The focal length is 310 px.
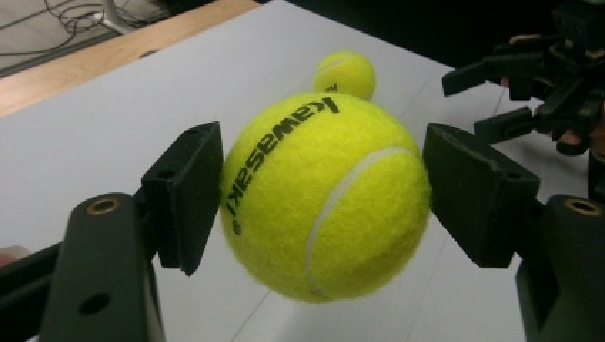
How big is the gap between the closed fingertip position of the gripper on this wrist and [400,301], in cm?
15.9

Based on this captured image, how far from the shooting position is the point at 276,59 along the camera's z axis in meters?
0.416

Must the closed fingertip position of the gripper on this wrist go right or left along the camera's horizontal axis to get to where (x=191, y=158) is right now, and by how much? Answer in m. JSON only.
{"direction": "left", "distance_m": 0.033}

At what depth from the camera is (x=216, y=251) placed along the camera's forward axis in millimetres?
225

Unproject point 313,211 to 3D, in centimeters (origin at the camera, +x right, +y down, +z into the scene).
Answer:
(0.2, 0.8, 6.5)

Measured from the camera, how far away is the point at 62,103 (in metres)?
0.311

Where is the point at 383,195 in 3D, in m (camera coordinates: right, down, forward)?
(0.018, 0.005, 0.067)

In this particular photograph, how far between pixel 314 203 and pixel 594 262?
5.0cm

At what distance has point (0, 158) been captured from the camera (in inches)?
10.11

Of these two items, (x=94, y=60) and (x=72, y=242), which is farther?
(x=94, y=60)

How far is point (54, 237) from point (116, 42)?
334mm

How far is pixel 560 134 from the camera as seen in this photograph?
0.935 ft

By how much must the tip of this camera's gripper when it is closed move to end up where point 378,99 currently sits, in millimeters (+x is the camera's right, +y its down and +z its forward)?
(90, -84, 274)

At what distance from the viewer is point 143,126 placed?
30.1 cm

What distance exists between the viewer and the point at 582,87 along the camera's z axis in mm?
235

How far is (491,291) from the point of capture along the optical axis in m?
0.229

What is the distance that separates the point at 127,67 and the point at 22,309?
37.1cm

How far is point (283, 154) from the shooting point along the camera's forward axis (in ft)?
0.223

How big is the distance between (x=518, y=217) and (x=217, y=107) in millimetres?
307

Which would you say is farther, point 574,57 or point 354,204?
point 574,57

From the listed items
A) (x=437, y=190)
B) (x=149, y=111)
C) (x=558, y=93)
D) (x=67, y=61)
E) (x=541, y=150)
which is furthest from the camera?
(x=67, y=61)

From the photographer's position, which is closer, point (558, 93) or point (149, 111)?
point (558, 93)

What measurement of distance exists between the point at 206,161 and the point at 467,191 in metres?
0.071

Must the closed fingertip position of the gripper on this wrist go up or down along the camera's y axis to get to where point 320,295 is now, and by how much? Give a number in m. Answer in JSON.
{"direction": "down", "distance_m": 0.035}

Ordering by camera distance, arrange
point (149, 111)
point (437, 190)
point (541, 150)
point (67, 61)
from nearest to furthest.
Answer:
point (437, 190), point (149, 111), point (541, 150), point (67, 61)

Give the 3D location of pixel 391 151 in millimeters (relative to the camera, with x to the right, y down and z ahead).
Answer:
(21, -4, 71)

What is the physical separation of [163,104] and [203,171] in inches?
10.96
